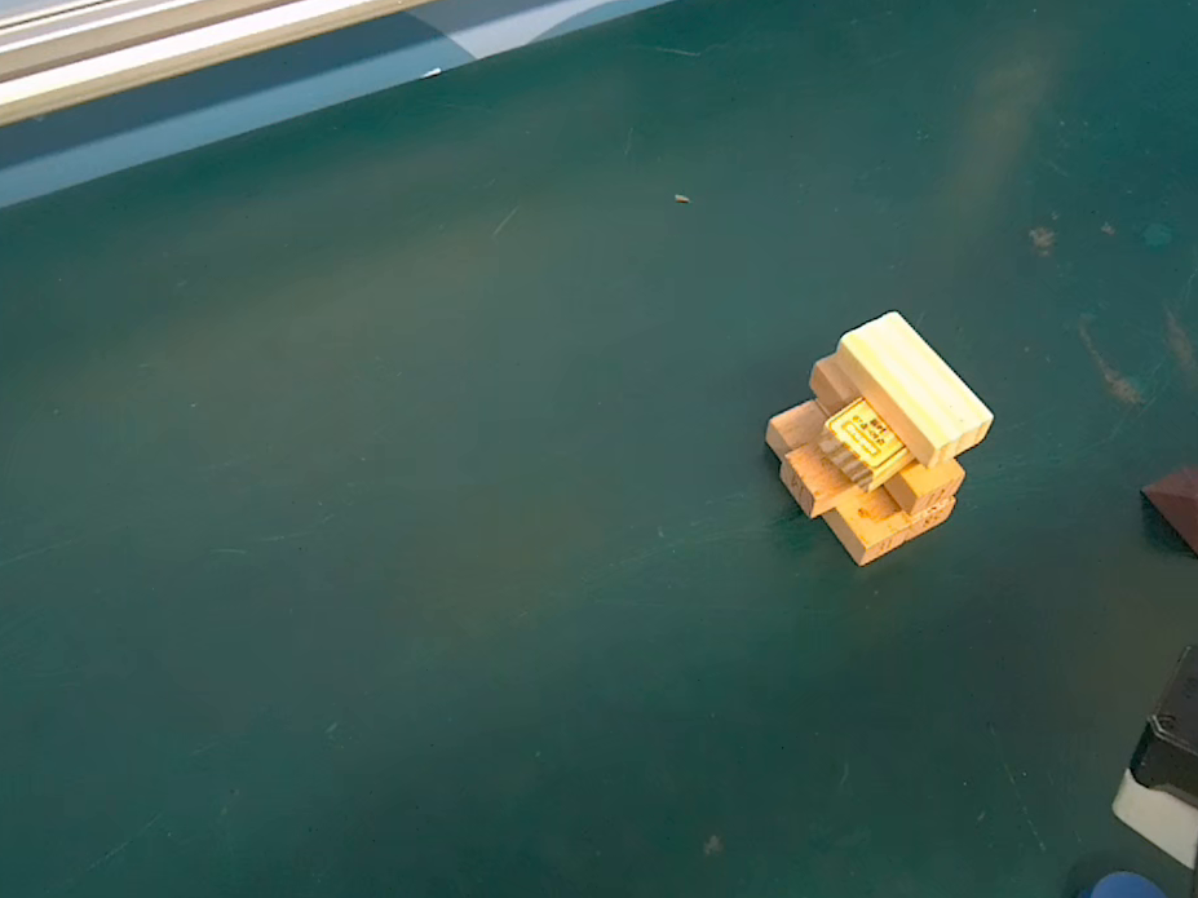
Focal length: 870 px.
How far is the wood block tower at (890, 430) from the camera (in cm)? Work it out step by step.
Actual size ≈ 7.7 cm
Endpoints: (808, 514), (951, 370)
Size in the image = √((951 − 808)² + (514 − 370)²) = 203 px
Distance = focal length × actual size / size in the image = 870 × 7.7 / 203 = 33.0 cm
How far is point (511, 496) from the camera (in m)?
0.380
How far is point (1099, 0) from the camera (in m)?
0.612
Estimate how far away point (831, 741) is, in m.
0.336
